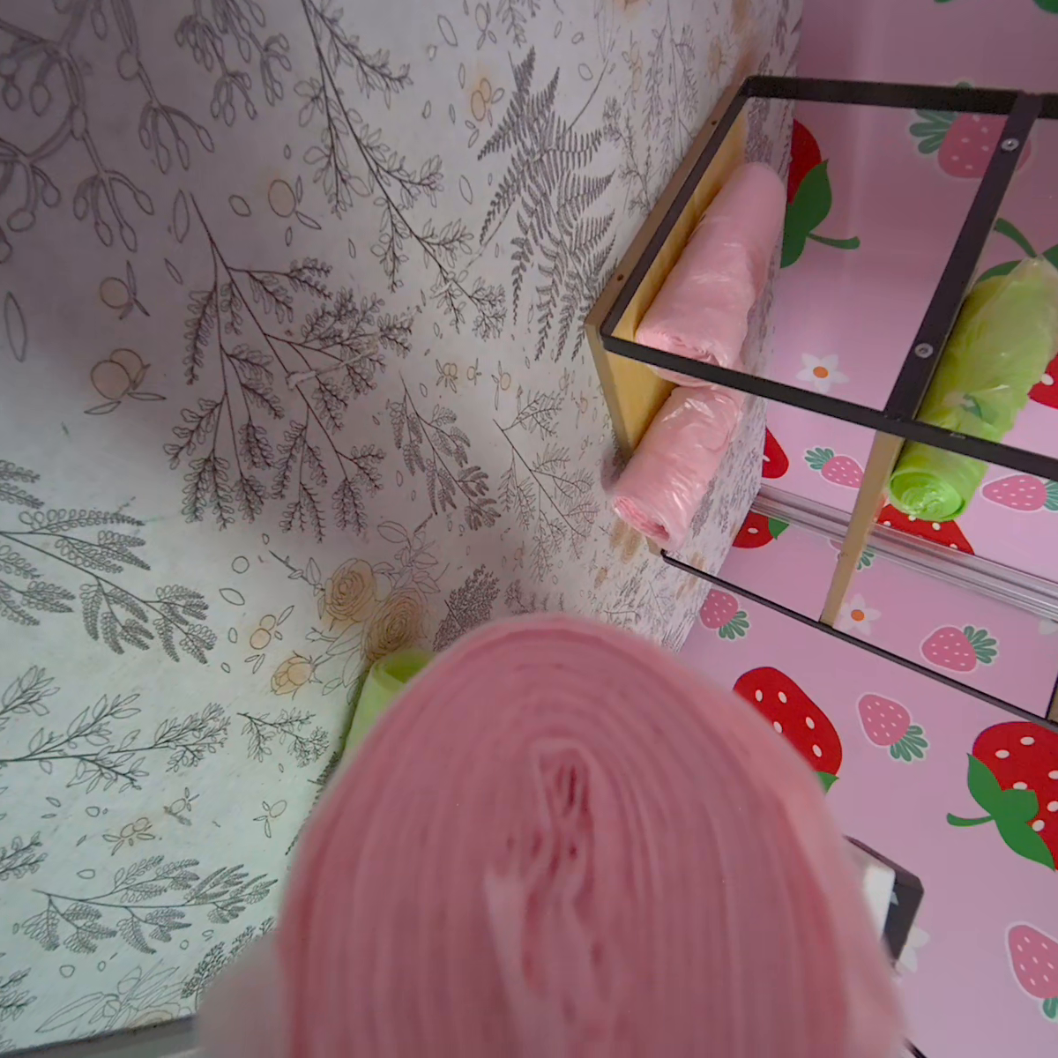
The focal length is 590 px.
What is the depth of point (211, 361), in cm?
17.3
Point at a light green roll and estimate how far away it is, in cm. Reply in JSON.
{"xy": [1012, 321], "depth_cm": 33.2}
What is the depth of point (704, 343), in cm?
35.0
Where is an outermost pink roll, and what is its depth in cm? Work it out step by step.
Position in the image: (659, 490)
Opposite edges: (640, 443), (713, 476)
Span in the image = sqrt((713 - 640)^2 + (476 - 443)^2) = 80 px
Physical span ≈ 5.7 cm
Distance from the camera = focal length * physical span / span in the image = 590 * 5.7 / 80 = 42.0 cm
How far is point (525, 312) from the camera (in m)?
0.287
